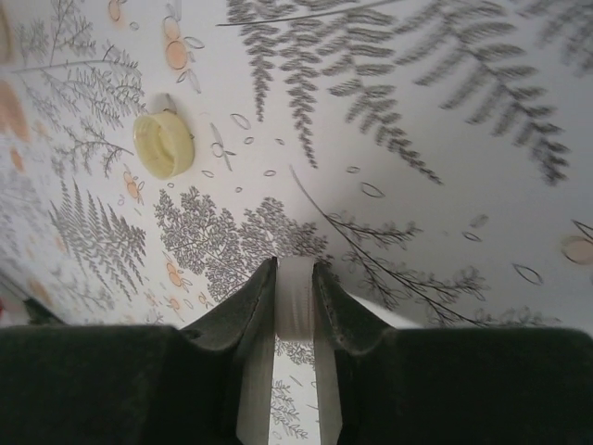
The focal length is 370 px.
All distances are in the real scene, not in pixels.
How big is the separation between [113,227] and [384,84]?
0.716 feet

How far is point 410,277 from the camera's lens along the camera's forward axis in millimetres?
126

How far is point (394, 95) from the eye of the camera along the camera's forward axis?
0.105 meters

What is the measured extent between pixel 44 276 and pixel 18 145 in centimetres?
18.1

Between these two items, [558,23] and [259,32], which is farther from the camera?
[259,32]

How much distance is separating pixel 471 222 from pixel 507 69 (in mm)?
42

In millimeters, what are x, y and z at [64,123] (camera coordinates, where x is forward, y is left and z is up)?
(236, 153, 64)

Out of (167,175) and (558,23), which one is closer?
(558,23)

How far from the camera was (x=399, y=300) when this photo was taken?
13.2cm

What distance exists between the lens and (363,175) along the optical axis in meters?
0.121

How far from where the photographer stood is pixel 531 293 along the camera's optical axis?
10.4 cm

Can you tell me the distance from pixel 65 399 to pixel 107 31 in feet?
0.623

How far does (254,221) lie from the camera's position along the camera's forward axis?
0.533 ft

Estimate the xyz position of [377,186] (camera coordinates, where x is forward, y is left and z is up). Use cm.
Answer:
(12.0, -2.6, 1.1)

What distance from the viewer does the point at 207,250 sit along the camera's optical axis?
0.637ft

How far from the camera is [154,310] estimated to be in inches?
10.54

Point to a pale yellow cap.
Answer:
(162, 143)

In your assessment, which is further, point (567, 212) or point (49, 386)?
point (567, 212)
